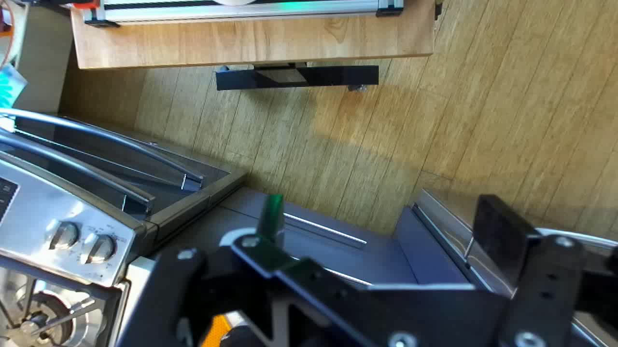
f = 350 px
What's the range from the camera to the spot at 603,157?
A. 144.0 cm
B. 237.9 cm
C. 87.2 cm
A
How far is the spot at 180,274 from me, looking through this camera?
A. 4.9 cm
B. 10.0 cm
B
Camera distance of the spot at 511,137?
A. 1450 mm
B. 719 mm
A
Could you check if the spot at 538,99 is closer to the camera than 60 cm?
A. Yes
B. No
B
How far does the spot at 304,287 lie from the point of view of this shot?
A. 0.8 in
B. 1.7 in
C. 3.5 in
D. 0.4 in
C
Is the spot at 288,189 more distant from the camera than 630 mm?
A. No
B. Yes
B
